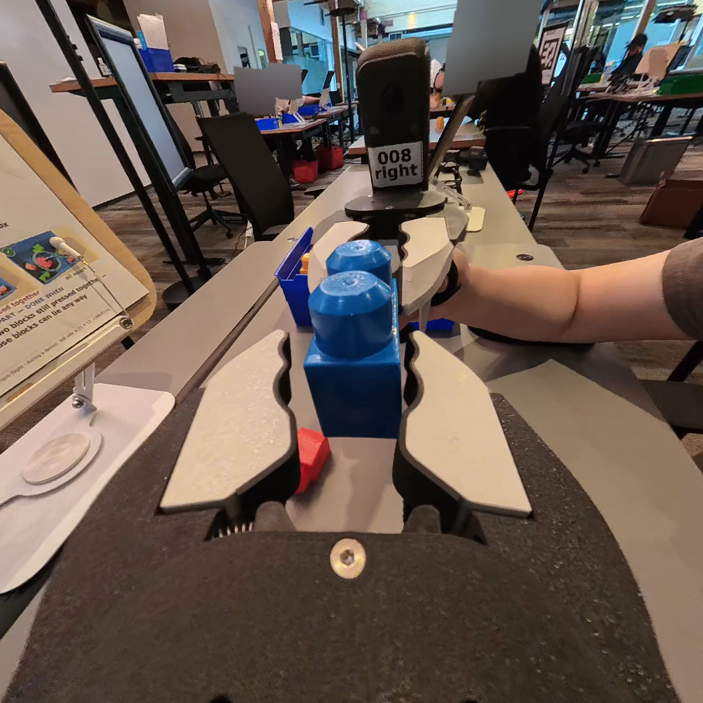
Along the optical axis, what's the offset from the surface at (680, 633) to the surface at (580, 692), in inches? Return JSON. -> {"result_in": -6.7}
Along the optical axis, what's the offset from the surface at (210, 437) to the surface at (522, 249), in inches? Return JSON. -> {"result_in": 24.0}
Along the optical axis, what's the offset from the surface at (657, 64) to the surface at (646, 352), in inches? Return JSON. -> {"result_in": -66.1}
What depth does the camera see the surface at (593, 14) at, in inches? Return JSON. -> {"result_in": 50.9}
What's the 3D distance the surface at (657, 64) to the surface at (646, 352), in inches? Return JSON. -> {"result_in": 152.1}
